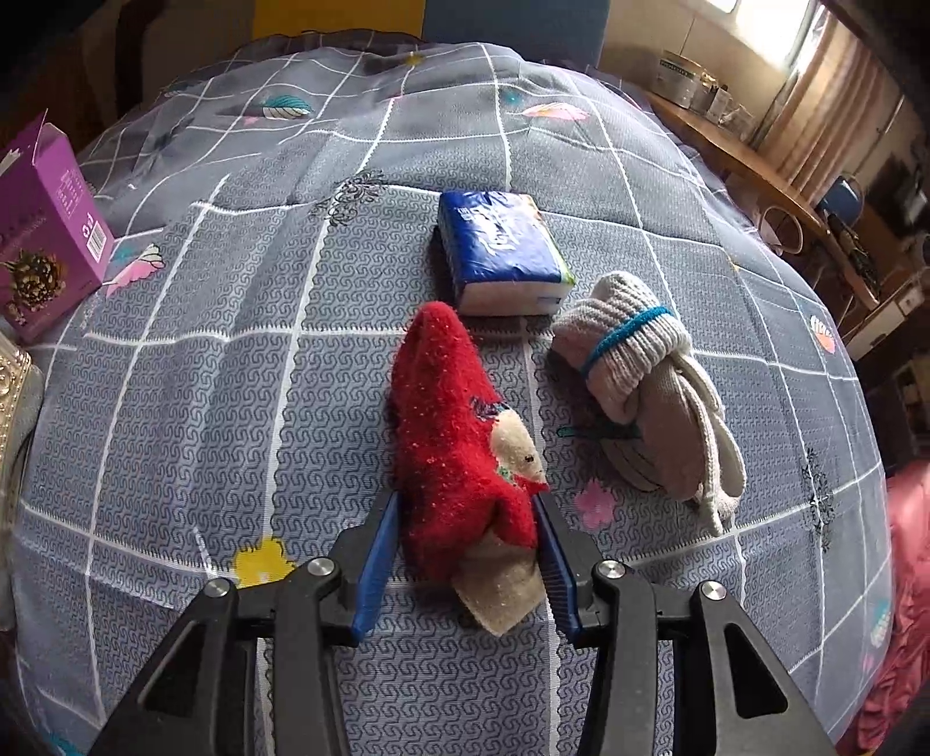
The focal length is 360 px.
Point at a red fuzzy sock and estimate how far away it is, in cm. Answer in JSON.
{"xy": [451, 425], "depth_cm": 10.9}
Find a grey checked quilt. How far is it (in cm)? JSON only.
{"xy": [204, 349], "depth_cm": 13.7}
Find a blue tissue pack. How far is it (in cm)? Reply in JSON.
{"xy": [500, 250], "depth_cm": 14.9}
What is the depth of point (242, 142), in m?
0.240
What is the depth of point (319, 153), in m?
0.210
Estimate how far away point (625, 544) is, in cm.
12.6
